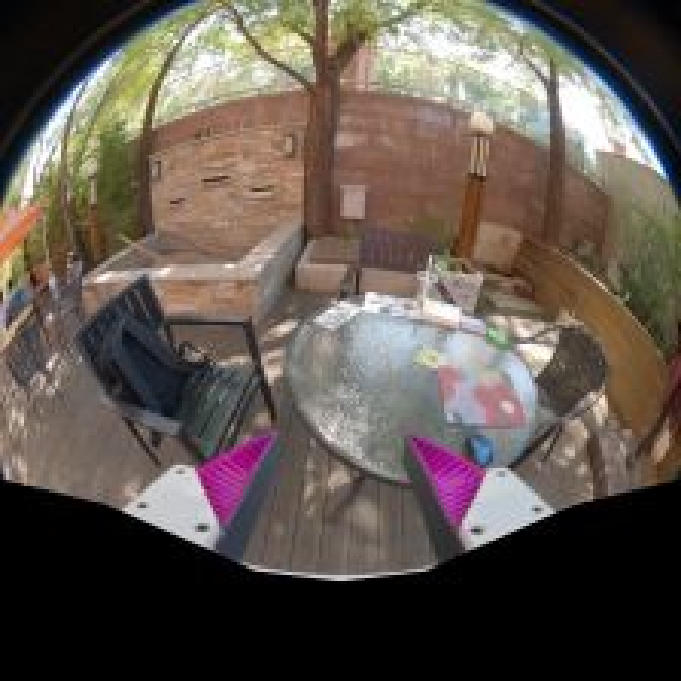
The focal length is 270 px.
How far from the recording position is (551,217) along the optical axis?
255.6 cm

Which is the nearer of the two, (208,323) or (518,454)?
(518,454)

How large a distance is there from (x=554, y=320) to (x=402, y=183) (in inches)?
105.00

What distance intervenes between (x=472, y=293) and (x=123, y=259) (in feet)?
13.39

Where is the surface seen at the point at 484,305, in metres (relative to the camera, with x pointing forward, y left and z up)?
(2.628, -1.594, 0.378)

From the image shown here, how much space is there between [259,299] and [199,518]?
2.10m

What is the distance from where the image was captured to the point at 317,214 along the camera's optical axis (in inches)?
123.27

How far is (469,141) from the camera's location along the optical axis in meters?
2.55

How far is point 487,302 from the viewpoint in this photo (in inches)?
106.79

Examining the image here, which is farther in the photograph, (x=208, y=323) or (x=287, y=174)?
(x=287, y=174)

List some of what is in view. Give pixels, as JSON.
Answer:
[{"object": "round glass worktop", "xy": [360, 390]}]

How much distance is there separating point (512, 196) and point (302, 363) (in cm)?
402.9

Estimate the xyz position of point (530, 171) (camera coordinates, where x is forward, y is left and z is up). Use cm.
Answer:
(253.9, -285.6, 252.8)

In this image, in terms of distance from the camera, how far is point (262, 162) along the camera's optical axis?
277.0 cm

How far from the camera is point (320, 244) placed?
10.130 ft

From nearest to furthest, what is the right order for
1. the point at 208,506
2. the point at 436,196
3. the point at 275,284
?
the point at 208,506, the point at 275,284, the point at 436,196

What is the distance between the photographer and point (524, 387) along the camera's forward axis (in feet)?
2.17

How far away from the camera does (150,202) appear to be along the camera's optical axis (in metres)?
2.96
